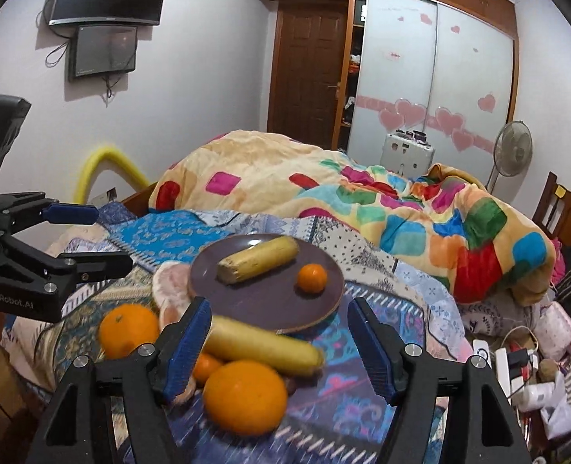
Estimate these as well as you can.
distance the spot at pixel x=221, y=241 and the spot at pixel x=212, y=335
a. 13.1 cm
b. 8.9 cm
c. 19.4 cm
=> c
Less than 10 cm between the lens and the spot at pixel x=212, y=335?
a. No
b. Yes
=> a
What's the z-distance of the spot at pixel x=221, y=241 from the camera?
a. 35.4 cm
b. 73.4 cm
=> a
